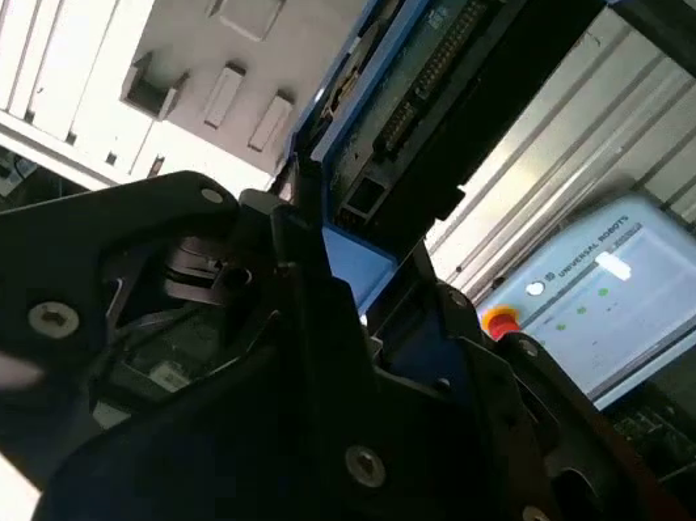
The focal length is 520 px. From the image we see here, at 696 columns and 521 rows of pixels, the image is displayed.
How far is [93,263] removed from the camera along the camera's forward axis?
0.075 m

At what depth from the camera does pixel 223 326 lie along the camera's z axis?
104 mm

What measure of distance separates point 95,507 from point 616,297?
1.854ft

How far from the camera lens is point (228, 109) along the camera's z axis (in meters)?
0.442

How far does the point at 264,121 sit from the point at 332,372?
1.323 feet

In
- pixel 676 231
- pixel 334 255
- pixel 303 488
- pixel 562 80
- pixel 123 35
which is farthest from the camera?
pixel 676 231

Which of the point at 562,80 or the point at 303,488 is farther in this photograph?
the point at 562,80

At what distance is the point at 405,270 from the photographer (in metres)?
0.139

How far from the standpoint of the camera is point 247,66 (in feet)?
1.382

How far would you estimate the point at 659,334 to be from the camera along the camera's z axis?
0.570m

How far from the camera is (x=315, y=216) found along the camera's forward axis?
4.65 inches

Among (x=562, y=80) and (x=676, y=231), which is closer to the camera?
(x=562, y=80)

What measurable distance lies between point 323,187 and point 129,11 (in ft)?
1.204

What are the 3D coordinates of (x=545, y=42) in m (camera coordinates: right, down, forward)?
(0.040, -0.044, 0.106)

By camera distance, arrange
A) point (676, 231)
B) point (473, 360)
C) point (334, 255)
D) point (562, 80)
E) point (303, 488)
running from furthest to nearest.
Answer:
point (676, 231)
point (562, 80)
point (334, 255)
point (473, 360)
point (303, 488)

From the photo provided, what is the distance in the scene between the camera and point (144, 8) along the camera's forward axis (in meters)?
0.404

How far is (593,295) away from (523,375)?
1.514ft

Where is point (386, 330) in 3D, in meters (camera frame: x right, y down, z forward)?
(0.010, 0.018, 0.135)

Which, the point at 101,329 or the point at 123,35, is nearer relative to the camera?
the point at 101,329

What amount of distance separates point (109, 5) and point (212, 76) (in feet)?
0.322

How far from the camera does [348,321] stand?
0.284ft

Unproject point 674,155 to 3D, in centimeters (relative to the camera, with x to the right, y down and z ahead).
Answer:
(29.8, -9.7, 48.7)

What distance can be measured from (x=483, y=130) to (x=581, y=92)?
0.395m
